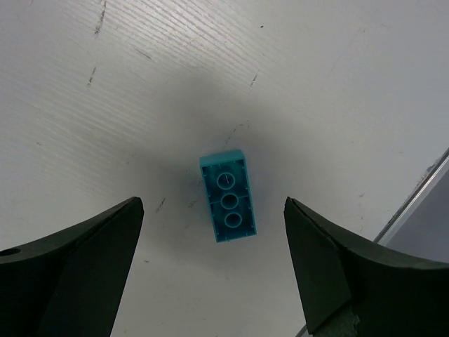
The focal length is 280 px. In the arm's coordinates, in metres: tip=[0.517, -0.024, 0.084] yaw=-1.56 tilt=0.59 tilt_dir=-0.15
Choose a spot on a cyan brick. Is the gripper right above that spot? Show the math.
Cyan brick: pixel (228, 197)
Where the gripper would land: (208, 174)
Offset right in the picture: about 0.015 m
Offset up in the picture: about -0.019 m
Picture right, in the arm's axes = (cos(yaw), sin(yaw)) = (cos(-1.56), sin(-1.56)) = (0.011, -1.000)
Picture up, in the arm's axes = (-sin(yaw), cos(yaw)) = (1.000, 0.011)
Move = offset right * picture right + offset up * picture up = 0.015 * (0.011, -1.000) + (-0.019) * (1.000, 0.011) = (-0.019, -0.015) m
Goal = tip + move = (0.517, -0.024) + (-0.019, -0.015) = (0.498, -0.039) m
Length of the move = sqrt((-0.019)^2 + (-0.015)^2) = 0.024 m
Lined up (within 0.02 m)? 0.024 >= 0.02, so no
